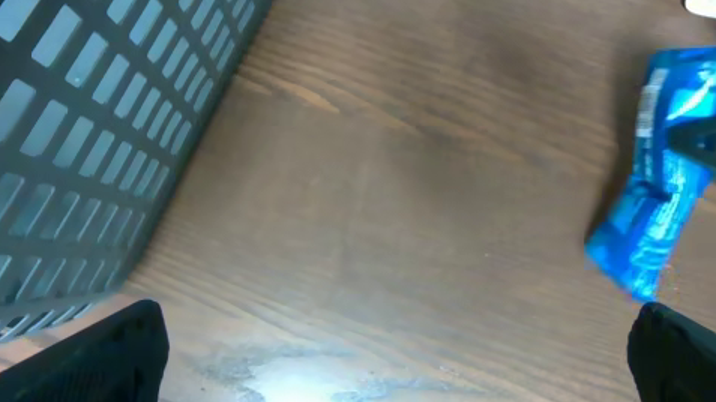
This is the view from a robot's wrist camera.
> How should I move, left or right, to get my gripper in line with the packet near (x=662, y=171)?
Looks like right.
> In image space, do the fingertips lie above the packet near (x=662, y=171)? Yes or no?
No.
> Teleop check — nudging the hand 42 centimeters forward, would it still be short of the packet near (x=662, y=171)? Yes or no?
No
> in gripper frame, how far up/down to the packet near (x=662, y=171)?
The gripper should go 8.6 centimeters down.
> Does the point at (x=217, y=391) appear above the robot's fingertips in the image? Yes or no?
No.
